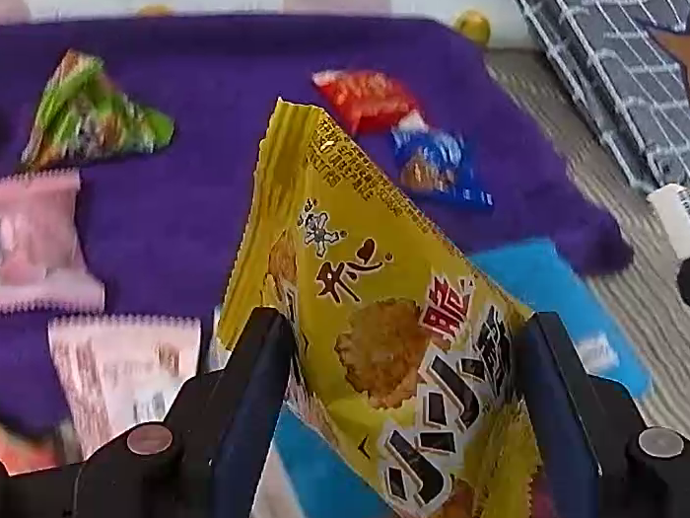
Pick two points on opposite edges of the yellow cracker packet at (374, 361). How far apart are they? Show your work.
Physical size ≈ 4.5 cm
Edge pixels: (312, 426), (470, 264)
Apparent size = √((470 - 312)² + (426 - 264)²) = 226 px
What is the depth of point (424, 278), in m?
0.113
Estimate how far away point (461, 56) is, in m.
0.413
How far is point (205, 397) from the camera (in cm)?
8.6
